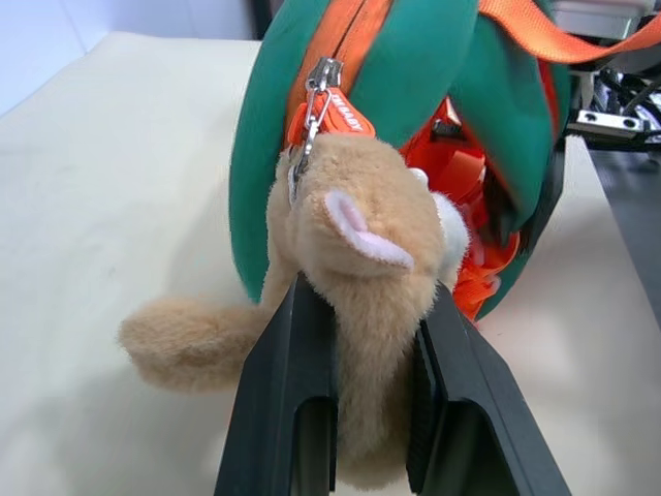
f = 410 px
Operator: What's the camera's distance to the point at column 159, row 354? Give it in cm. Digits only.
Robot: 9
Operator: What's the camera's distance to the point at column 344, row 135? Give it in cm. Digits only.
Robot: 8
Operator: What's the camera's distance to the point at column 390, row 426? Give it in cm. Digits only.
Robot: 7
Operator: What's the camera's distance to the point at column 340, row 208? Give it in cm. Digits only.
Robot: 7
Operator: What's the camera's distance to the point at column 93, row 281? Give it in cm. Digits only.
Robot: 32
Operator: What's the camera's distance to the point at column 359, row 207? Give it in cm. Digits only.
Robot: 7
